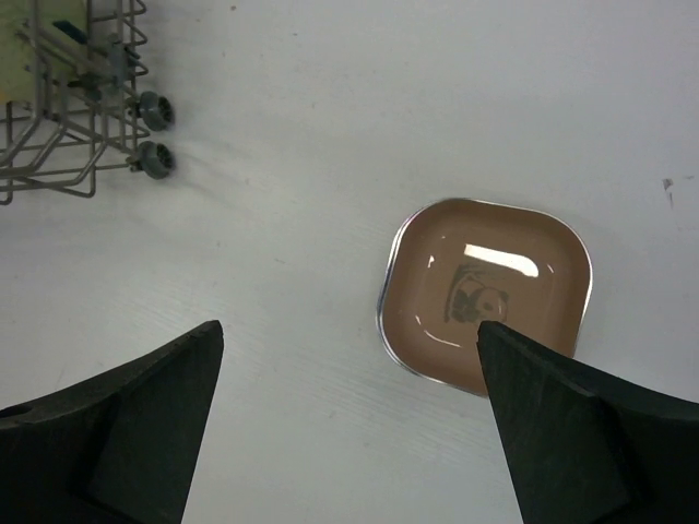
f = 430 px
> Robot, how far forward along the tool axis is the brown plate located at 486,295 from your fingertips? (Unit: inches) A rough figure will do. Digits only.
5
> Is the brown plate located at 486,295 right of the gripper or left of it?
right
